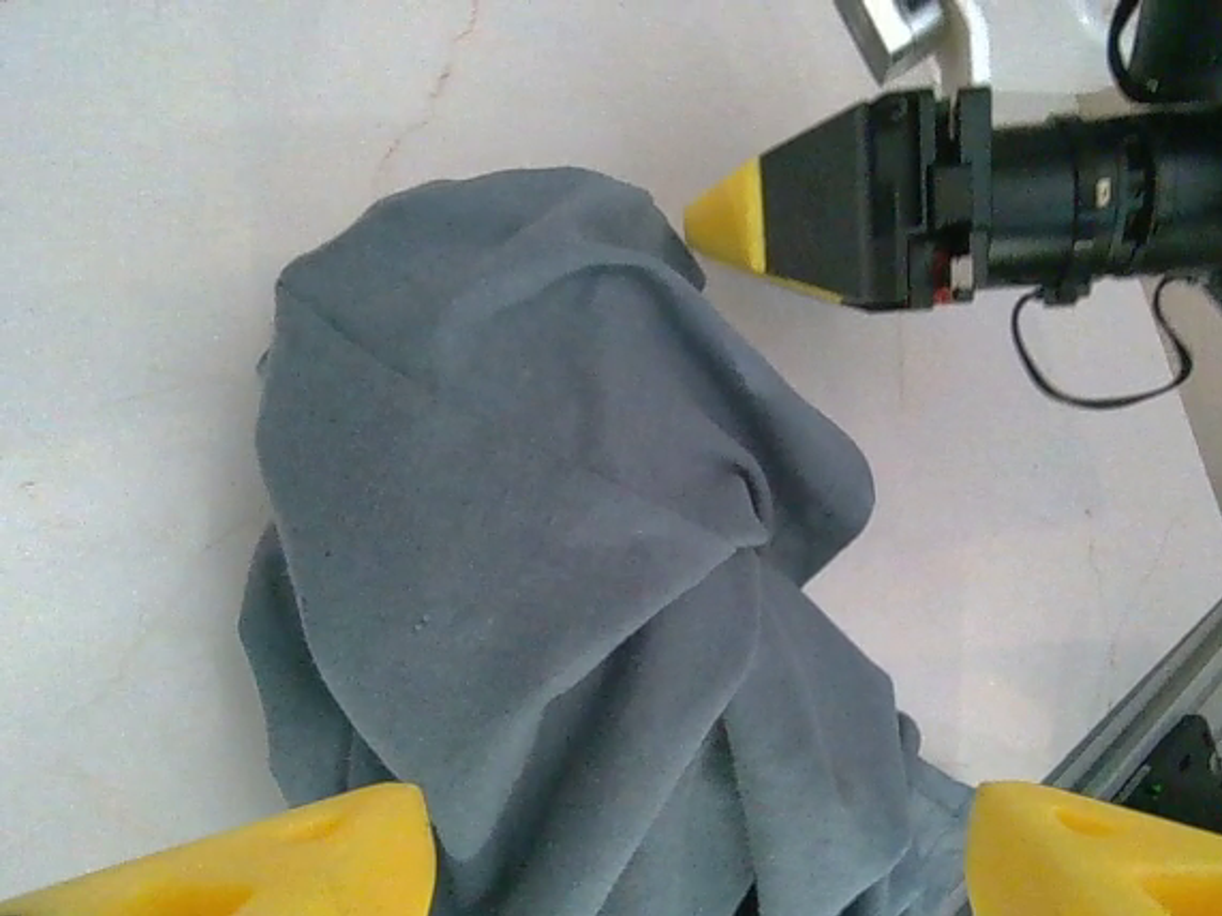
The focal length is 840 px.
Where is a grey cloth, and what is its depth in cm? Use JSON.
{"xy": [559, 508], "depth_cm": 20.0}
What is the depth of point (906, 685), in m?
0.401
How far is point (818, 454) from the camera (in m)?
0.284
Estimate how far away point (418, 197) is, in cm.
22.3
